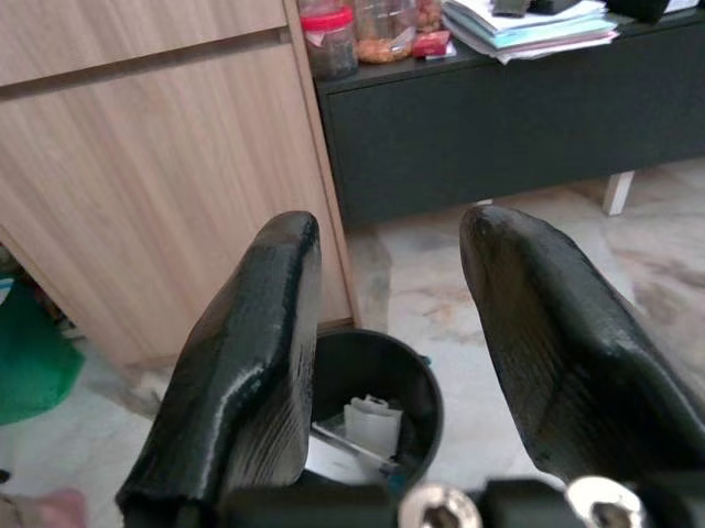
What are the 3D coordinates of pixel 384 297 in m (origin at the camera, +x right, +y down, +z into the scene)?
(0.092, 0.101, 1.182)

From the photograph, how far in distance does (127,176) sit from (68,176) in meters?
0.086

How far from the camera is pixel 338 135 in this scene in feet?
2.949

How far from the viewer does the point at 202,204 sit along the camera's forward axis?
772 millimetres

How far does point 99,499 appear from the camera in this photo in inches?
34.47

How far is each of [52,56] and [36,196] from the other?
23.6 cm

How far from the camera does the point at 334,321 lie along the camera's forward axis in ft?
3.337

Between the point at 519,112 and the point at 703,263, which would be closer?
the point at 519,112

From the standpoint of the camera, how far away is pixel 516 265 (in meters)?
0.073

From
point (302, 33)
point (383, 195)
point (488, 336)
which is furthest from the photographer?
point (383, 195)

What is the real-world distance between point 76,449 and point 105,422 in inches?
2.76

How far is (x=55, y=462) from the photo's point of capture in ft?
3.132

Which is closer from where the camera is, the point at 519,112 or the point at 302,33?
the point at 302,33

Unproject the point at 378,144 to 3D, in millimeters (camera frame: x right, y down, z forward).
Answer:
(58, -234, 920)

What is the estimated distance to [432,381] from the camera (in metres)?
0.672

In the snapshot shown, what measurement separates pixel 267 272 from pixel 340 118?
85.5 centimetres

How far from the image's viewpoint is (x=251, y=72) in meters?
0.643

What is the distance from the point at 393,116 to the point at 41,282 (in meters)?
0.736

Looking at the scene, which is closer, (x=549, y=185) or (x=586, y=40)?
(x=586, y=40)

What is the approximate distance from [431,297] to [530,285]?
1112mm

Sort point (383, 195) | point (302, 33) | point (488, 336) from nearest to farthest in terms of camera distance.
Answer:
point (488, 336) → point (302, 33) → point (383, 195)

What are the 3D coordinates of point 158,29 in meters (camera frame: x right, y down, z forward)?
(-0.252, -0.303, 0.590)

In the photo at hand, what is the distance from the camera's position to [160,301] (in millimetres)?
905
